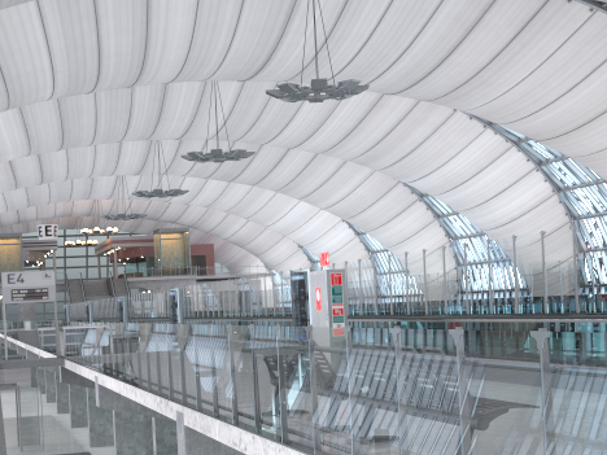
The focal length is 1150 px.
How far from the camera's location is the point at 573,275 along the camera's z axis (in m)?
17.5

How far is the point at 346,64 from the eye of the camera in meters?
52.6

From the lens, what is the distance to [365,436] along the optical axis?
26.3 ft

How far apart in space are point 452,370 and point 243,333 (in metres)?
5.07

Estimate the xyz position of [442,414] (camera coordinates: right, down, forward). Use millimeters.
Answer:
(815, 1093, 6707)

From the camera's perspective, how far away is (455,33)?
1984 inches

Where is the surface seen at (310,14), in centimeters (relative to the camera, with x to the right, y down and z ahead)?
(28, -878, 4833)

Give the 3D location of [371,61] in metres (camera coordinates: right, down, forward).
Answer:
(3.04, -7.42, 52.36)

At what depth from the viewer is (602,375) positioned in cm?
504

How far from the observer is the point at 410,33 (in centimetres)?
5023

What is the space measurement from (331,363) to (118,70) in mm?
42419

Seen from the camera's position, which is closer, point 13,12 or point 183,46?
point 13,12

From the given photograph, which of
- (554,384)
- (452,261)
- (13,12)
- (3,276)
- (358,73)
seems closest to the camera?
(554,384)

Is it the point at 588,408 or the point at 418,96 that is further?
the point at 418,96

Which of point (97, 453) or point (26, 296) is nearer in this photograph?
point (26, 296)

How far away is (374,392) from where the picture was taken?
7.82 metres

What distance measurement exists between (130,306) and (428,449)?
57601mm

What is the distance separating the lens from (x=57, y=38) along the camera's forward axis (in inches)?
1798

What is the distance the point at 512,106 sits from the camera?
55856 millimetres

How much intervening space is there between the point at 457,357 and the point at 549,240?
476 inches

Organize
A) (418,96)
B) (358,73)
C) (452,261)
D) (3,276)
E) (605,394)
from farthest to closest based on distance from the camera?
(418,96) → (358,73) → (3,276) → (452,261) → (605,394)

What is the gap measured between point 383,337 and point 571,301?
10.6 metres

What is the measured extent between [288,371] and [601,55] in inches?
1757
